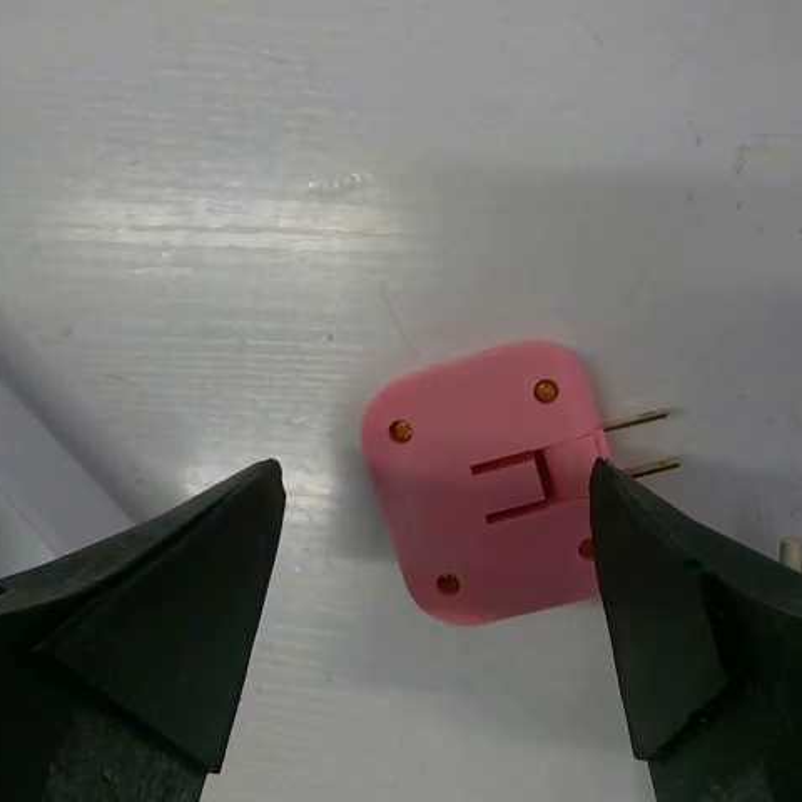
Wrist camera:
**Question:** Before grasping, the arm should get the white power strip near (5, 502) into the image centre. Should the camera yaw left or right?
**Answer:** left

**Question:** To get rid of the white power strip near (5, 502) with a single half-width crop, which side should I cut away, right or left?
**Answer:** left

